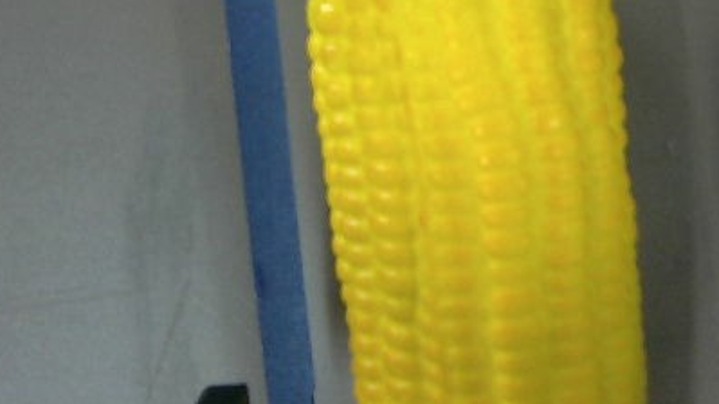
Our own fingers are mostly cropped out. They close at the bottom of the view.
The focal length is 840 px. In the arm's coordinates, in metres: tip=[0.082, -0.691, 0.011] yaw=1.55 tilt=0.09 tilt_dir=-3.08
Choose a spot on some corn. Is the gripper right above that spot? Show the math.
Corn: at (467, 58)
Where the gripper would land: (500, 399)
Error right in the image ~ -0.006 m
Error up in the image ~ 0.064 m
Image right, in the arm's axes = (cos(yaw), sin(yaw)) = (cos(1.55), sin(1.55)) = (0.021, 1.000)
Image up, in the arm's axes = (-sin(yaw), cos(yaw)) = (-1.000, 0.021)
Move = error right * image right + error up * image up = -0.006 * (0.021, 1.000) + 0.064 * (-1.000, 0.021) = (-0.064, -0.005) m
Target = tip + move = (0.082, -0.691) + (-0.064, -0.005) = (0.018, -0.696) m
Length of the move = sqrt((-0.064)**2 + (-0.005)**2) = 0.064 m
Lined up (within 0.02 m)? 0.064 >= 0.02, so no
